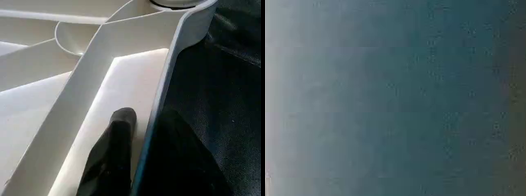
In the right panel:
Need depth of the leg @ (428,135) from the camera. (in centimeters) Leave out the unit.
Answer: 4.8
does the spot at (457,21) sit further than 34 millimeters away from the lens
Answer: Yes
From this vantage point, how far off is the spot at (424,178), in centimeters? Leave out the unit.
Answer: 5.0
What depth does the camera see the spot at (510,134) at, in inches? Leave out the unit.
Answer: 1.9
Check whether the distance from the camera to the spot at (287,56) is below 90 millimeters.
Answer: Yes
